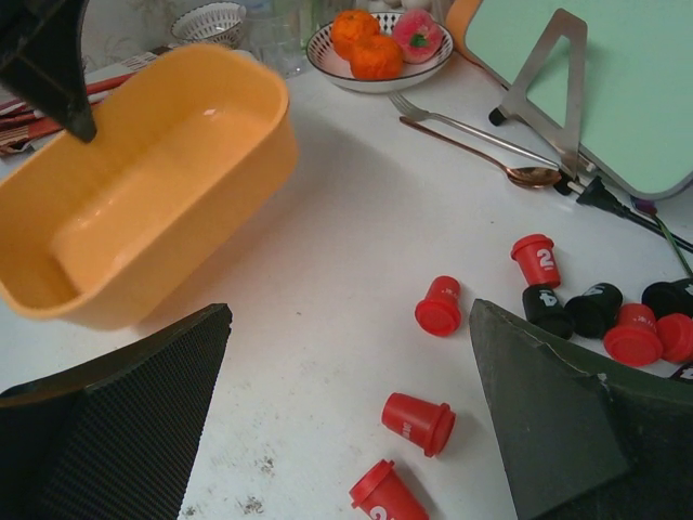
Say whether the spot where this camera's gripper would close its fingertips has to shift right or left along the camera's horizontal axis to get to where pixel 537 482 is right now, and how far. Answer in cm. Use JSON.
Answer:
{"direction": "right", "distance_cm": 4.9}

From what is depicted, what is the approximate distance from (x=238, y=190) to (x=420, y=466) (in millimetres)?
232

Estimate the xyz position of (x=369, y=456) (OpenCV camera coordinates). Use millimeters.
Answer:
(14, 133, 291)

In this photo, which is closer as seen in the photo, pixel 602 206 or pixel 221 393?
pixel 221 393

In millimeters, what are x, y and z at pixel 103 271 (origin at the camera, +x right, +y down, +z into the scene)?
(-207, 7, 354)

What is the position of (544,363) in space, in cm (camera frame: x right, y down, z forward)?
(4.2, 2.2, 9.2)

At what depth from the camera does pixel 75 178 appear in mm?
360

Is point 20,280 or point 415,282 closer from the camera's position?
point 20,280

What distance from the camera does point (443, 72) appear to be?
596mm

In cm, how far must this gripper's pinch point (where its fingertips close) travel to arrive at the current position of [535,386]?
7.2

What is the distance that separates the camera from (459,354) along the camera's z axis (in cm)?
33.3

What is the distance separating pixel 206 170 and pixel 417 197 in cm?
21.1

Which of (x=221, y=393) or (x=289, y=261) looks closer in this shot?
(x=221, y=393)

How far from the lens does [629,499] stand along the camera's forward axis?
68 millimetres

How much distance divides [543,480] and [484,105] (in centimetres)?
53.0

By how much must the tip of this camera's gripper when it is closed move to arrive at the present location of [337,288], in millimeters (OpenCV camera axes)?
(-5, 5, 232)

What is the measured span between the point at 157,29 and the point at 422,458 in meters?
0.759

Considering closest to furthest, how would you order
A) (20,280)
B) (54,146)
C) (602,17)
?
(20,280) → (54,146) → (602,17)

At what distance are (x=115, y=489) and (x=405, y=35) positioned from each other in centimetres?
61.3

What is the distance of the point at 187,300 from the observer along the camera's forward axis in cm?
38.1

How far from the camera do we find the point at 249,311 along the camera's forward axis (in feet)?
1.220

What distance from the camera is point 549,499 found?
3.57 inches

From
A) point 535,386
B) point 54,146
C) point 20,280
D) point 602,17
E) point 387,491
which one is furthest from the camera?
point 602,17

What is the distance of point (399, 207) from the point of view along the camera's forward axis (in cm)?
43.8

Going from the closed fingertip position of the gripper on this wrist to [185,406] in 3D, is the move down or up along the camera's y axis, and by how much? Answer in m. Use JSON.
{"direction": "down", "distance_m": 0.021}

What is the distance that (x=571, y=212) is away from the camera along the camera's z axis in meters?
0.420

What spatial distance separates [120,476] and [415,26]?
24.16 inches
